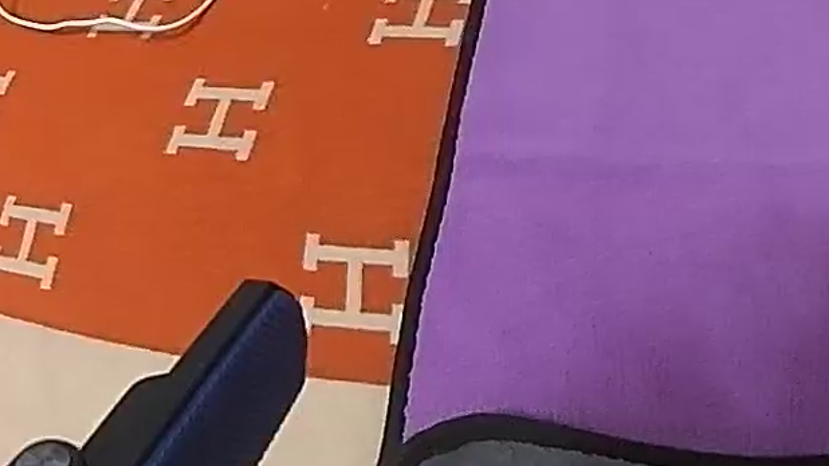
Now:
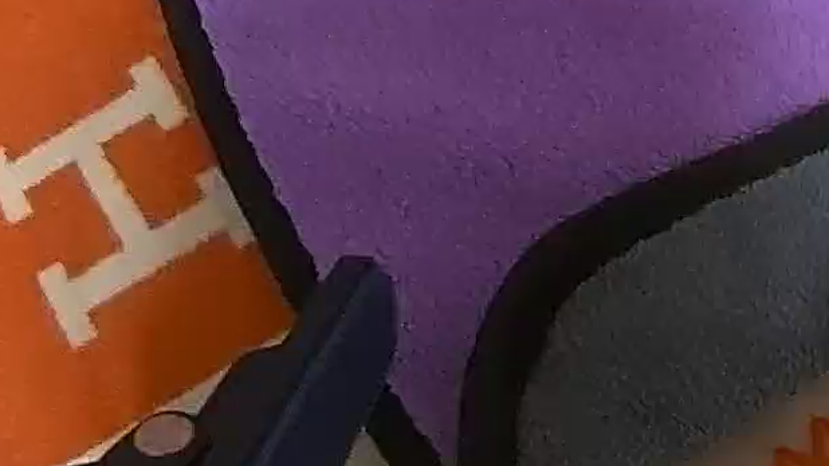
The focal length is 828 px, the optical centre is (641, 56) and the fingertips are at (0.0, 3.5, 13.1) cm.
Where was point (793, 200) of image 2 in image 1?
out of view
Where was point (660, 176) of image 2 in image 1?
[562, 425]
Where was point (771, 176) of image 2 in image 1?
[612, 459]
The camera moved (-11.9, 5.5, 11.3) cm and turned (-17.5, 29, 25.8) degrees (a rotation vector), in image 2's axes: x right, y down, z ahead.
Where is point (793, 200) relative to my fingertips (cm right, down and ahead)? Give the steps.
Match in image 1: out of view, so can't triangulate
Depth by eye ≈ 14.6 cm
Right of the camera = (x - centre x) * depth / focal length = (793 - 641) * 14.6 / 828 = 2.7 cm
Down from the camera = (y - centre y) * depth / focal length = (200 - 56) * 14.6 / 828 = 2.5 cm
From the fingertips = (right, down, depth) - fingertips = (2.7, 2.5, 14.6) - (0.0, 3.5, 13.1) = (2.7, -1.0, 1.5) cm
Between the fingers? no
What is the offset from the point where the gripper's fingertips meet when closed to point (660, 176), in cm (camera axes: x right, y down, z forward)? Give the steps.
Match in image 1: (562, 425)
Lens distortion: significant, but it mostly cancels in the depth
Without the rotation = (562, 425) rotated by (17.5, -29, -25.8) degrees = (255, 278)
Parallax in x = 255 - 660 = -405 px
Pixels from centre = 255 - 641 = -386 px
Depth = (focal length * move right - pixels from centre * move ahead) / parallax = (828 * (-11.9) - (-386) * 11.3) / (-405) = (-9853.2 - (-4361.8)) / (-405) = -5491.4 / (-405) = 13.6 cm
Right of the camera = (x - centre x) * depth / focal length = (660 - 641) * 13.6 / 828 = 0.3 cm
Down from the camera = (y - centre y) * depth / focal length = (176 - 56) * 13.6 / 828 = 2.0 cm
From the fingertips = (right, down, depth) - fingertips = (0.3, 2.0, 13.6) - (0.0, 3.5, 13.1) = (0.3, -1.5, 0.5) cm
Between the fingers? maybe
